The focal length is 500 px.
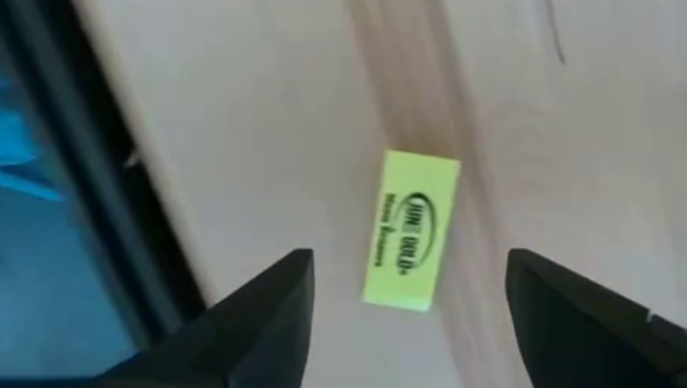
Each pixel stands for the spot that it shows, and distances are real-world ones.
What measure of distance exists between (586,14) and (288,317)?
0.371 feet

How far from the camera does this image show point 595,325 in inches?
2.88

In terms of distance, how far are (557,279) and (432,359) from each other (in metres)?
0.099

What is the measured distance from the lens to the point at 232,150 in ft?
0.517

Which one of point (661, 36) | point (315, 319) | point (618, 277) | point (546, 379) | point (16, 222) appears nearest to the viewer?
point (546, 379)

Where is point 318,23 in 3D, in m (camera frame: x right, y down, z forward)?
(-0.007, -0.048, 0.141)

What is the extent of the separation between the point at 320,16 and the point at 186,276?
0.097 m

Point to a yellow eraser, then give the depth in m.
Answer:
(409, 231), 0.153 m

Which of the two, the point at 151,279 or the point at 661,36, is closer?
the point at 661,36

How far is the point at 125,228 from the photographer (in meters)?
0.160

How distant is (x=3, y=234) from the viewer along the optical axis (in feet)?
3.178

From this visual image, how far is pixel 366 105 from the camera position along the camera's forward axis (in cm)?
14.7

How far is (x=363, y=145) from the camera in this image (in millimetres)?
151

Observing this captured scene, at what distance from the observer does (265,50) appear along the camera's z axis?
14.5cm

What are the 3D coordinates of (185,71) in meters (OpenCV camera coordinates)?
(-0.047, -0.037, 0.151)

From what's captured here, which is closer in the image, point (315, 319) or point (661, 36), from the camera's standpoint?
point (661, 36)

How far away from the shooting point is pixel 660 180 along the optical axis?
0.143 metres

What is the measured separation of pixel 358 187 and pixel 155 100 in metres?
0.068
